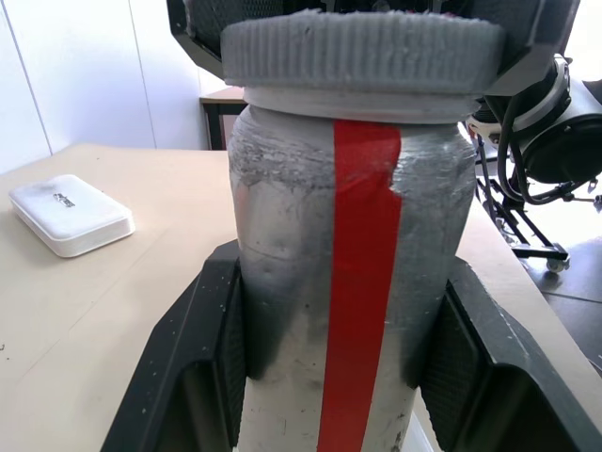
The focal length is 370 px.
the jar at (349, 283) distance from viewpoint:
6.0 cm
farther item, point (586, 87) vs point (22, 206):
point (22, 206)
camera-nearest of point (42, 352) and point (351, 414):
point (351, 414)
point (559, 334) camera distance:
29.3 cm
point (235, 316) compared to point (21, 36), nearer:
point (235, 316)
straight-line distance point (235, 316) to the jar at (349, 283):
2.4 cm
